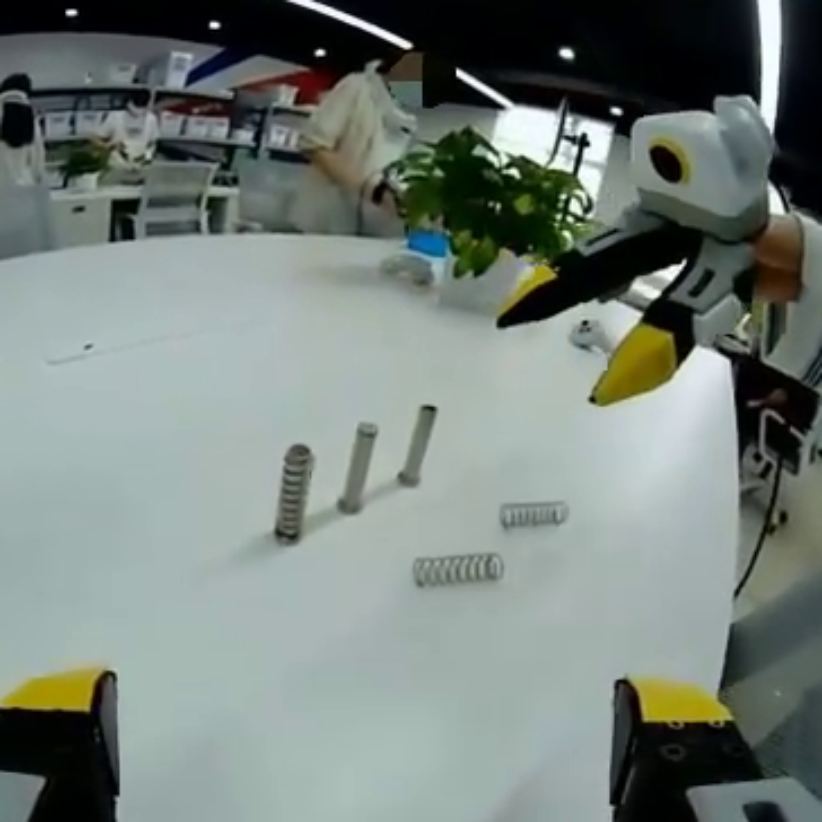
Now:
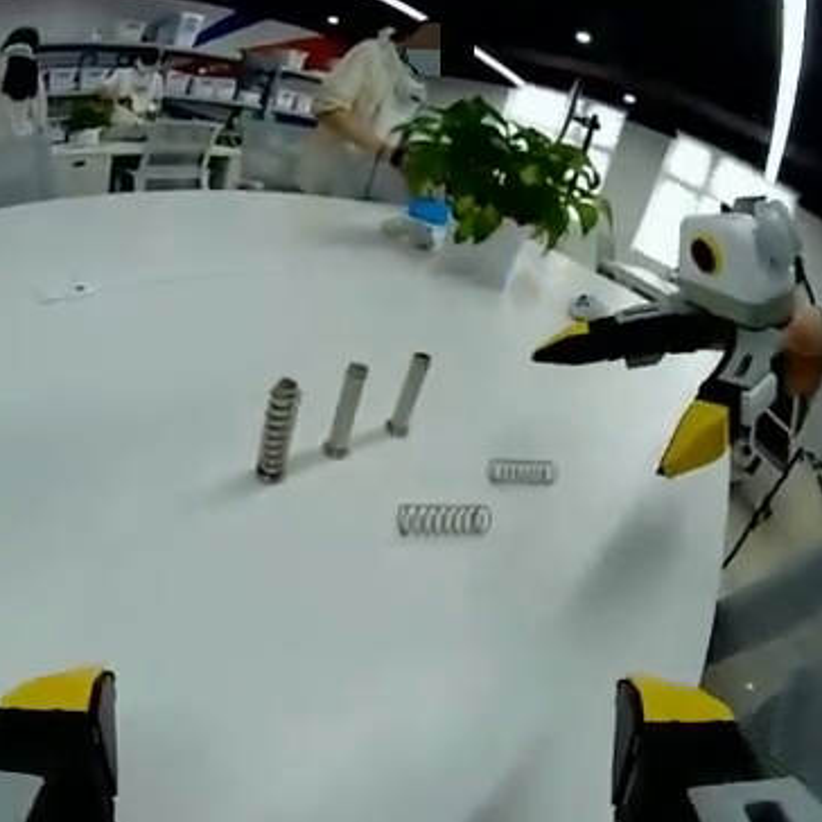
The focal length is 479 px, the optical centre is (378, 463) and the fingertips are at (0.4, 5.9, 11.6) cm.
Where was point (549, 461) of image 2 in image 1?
[560, 501]
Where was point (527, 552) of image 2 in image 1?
[539, 594]
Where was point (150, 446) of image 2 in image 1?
[167, 510]
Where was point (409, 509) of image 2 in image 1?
[424, 562]
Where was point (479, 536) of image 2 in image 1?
[493, 583]
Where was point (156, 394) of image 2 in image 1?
[170, 456]
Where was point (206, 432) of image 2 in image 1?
[219, 492]
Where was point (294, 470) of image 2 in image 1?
[311, 530]
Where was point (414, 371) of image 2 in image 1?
[422, 423]
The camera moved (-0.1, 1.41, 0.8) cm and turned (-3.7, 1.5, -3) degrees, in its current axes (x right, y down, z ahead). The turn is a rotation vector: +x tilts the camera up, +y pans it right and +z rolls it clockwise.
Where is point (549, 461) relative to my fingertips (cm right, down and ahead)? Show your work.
Match in image 1: (560, 501)
Lens distortion: too large to triangulate
Depth ≈ 32.6 cm
Right of the camera ≈ 12.2 cm
Down from the camera ≈ -0.1 cm
From the fingertips = (right, down, depth) − fingertips = (12.2, -0.1, 32.6) − (0.4, 5.9, 11.6) = (11.8, -6.0, 21.0) cm
Would closing now pinch that exact spot? no
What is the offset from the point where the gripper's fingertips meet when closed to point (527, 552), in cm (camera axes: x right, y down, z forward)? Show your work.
Match in image 1: (539, 594)
Lens distortion: too large to triangulate
Depth ≈ 26.4 cm
Right of the camera ≈ 8.6 cm
Down from the camera ≈ 5.1 cm
From the fingertips = (right, down, depth) − fingertips = (8.6, 5.1, 26.4) − (0.4, 5.9, 11.6) = (8.2, -0.8, 14.8) cm
Would closing now pinch that exact spot? no
